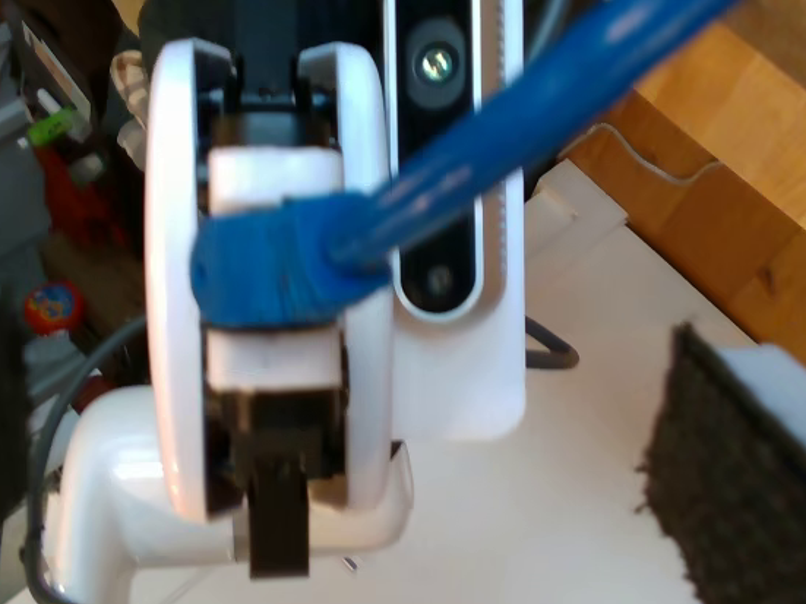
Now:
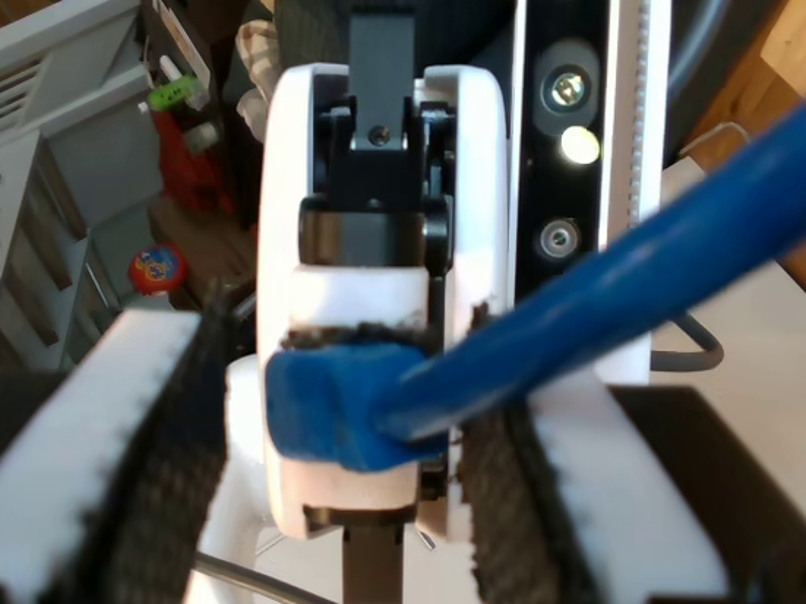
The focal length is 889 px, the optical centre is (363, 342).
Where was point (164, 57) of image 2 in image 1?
[41, 91]
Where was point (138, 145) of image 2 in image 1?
[22, 182]
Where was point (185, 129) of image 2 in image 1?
[69, 162]
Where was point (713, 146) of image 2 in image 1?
[588, 150]
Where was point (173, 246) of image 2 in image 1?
[67, 283]
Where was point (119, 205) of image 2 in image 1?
[7, 245]
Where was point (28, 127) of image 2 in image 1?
out of view
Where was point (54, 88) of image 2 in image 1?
out of view
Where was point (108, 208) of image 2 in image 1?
out of view
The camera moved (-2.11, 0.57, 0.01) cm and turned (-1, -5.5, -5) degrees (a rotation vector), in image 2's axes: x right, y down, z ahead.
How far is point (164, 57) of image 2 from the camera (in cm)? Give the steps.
Same point in image 1: (41, 91)
Lens distortion: small
With the camera's turn undone = (41, 91) rotated by (1, 5.5, 5) degrees = (156, 59)
Shift in x = 156 - 164 = -8 px, too small to triangulate
Depth by eye ≈ 309.2 cm
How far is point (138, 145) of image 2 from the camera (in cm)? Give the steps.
Same point in image 1: (22, 182)
Lens distortion: small
With the camera's turn undone = (22, 182) rotated by (1, 5.5, 5) degrees = (131, 146)
Shift in x = 131 - 138 = -7 px, too small to triangulate
Depth by eye ≈ 395.6 cm
